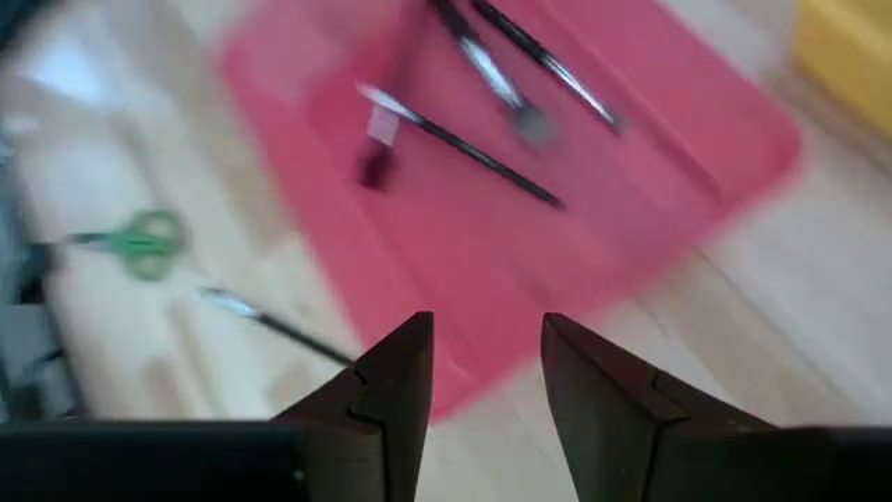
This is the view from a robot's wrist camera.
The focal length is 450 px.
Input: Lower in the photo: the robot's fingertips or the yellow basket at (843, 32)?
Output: the robot's fingertips
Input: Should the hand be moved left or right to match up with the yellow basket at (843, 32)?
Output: right
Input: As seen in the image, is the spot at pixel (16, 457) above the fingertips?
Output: no
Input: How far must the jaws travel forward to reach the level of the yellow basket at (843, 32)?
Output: 9.5 cm
